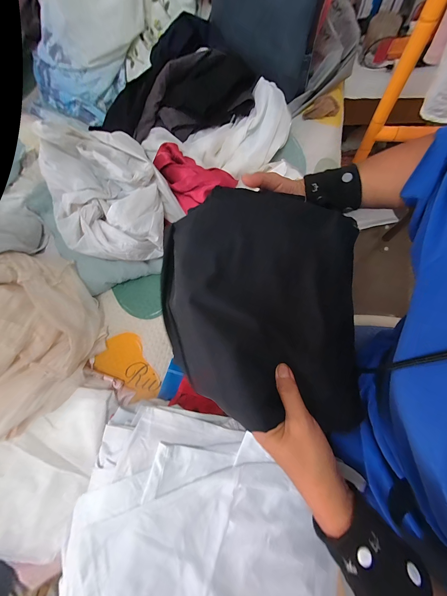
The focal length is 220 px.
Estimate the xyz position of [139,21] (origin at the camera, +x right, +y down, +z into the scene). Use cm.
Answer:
(-21.0, -68.9, 54.9)

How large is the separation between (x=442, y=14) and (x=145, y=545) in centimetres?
95.4

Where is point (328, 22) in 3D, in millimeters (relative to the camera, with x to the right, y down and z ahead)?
(270, -709, 567)

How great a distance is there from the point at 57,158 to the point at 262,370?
51.6 centimetres

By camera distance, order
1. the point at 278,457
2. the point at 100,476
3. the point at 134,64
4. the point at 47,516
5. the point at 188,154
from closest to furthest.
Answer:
the point at 278,457 → the point at 100,476 → the point at 47,516 → the point at 188,154 → the point at 134,64

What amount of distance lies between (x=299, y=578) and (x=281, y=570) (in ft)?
0.093

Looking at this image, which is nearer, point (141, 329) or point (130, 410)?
point (130, 410)

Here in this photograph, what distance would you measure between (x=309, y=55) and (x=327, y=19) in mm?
223

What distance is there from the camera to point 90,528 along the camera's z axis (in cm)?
27.9

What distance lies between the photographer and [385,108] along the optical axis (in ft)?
1.831

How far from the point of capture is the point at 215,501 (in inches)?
10.96

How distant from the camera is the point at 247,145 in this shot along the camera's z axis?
50.1cm

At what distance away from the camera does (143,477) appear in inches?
11.37

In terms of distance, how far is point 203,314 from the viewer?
22.6 cm

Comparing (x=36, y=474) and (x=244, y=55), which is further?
(x=244, y=55)

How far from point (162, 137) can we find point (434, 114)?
0.586m

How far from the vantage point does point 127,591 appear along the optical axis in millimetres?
250

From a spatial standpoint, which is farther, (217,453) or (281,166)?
(281,166)

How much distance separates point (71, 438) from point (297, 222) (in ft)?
1.698

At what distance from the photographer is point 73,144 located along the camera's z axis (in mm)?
411

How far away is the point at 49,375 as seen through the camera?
40.4 cm

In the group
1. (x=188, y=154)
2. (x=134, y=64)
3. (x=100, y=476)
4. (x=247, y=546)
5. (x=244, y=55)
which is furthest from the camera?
(x=134, y=64)

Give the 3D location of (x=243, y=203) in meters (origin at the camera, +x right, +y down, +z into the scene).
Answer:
(0.022, -0.105, 0.245)
